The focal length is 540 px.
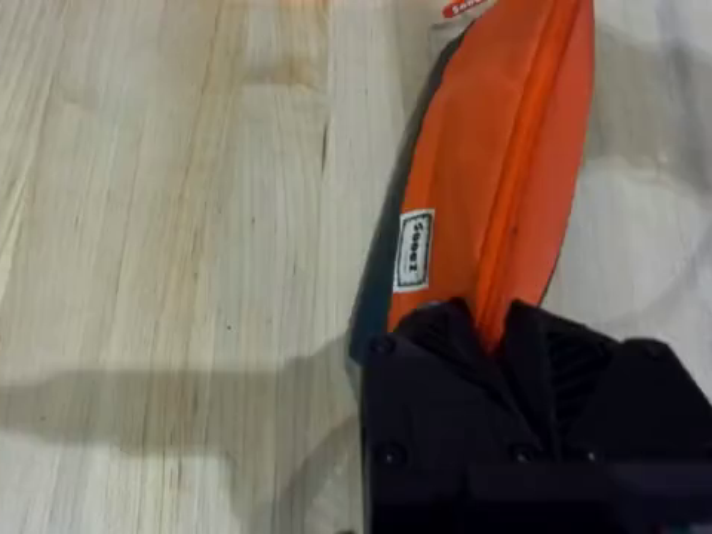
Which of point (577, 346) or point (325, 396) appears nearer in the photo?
point (577, 346)

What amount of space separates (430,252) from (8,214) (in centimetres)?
19.1

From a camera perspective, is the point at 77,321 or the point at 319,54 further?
the point at 319,54

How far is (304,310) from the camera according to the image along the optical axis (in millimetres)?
262

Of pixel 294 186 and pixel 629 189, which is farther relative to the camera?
pixel 629 189

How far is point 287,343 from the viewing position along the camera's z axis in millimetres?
256

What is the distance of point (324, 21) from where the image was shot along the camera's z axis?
0.314m

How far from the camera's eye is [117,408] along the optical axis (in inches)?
9.13

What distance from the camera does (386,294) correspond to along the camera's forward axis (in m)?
0.273

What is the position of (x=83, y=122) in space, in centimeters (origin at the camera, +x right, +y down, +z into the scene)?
(-13.4, -7.1, 26.5)

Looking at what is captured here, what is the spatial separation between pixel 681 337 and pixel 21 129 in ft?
1.190

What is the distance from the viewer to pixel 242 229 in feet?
0.878

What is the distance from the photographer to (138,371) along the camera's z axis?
238mm

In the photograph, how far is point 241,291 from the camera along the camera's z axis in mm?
258

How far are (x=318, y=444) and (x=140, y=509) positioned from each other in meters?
0.078

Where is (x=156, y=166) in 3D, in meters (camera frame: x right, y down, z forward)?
(-0.099, -0.049, 0.267)

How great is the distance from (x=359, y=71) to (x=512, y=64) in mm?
114

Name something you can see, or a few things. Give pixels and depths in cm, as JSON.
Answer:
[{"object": "zipper ridge", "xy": [506, 209], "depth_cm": 19.8}]
